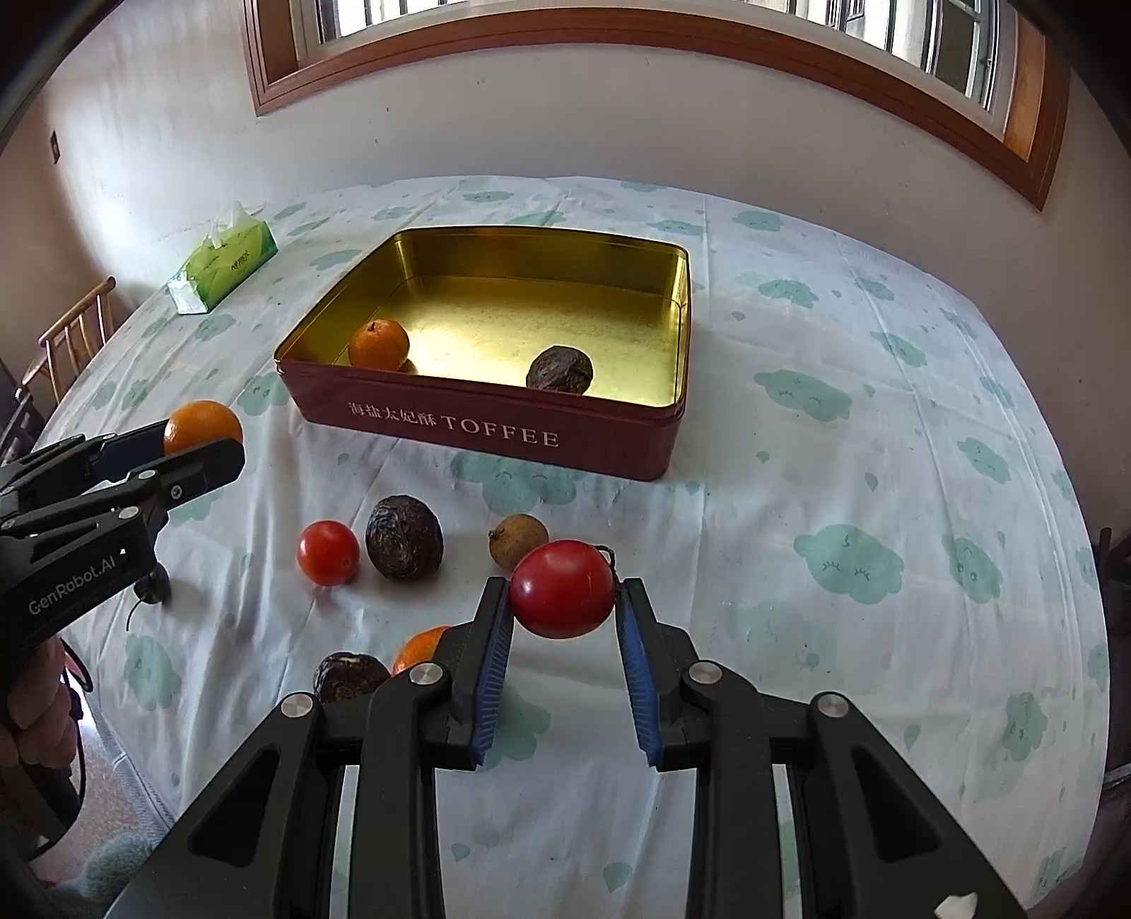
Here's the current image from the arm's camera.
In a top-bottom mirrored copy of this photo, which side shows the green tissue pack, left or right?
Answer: left
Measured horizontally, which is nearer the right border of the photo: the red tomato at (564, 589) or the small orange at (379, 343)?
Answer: the red tomato
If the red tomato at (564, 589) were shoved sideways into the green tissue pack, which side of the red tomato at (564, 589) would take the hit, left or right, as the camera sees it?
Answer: left
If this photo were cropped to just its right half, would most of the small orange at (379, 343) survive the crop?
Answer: no
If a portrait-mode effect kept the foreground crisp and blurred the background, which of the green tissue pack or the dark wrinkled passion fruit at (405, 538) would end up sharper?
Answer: the dark wrinkled passion fruit
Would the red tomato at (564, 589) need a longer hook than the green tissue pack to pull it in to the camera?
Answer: no
